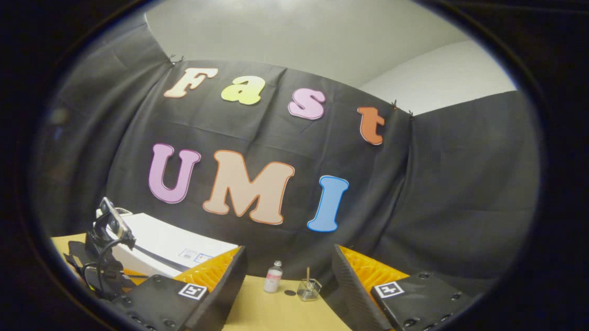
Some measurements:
the bottle seen at 272,277 vs the spot at 318,103 nearer camera	bottle seen at 272,277
the spot at 262,241 camera depth (mm)	706
closer one (the spot at 201,198, the spot at 271,82)	spot at 201,198
farther from lens, the spot at 384,129 or the spot at 201,229	spot at 384,129
the spot at 419,222 depth estimate (mm)	604
dist the spot at 262,241 to the bottle seen at 272,277 (mm)	208
distance the spot at 384,129 to the spot at 271,82 (mm)	772
point-to-point distance the spot at 318,103–the spot at 419,222 (mm)	922
